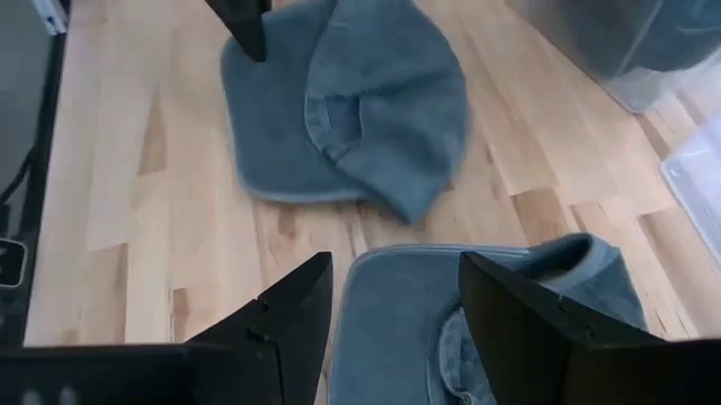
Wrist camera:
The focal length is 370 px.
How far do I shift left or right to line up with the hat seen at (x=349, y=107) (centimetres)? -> 2.9 cm left
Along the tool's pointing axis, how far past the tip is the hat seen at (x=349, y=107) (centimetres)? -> 27.2 cm
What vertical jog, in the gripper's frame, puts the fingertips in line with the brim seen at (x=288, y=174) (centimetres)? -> 4.1 cm down
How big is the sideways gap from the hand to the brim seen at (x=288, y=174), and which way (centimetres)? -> 8.6 cm left
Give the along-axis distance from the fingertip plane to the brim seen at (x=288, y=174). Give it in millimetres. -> 237 mm
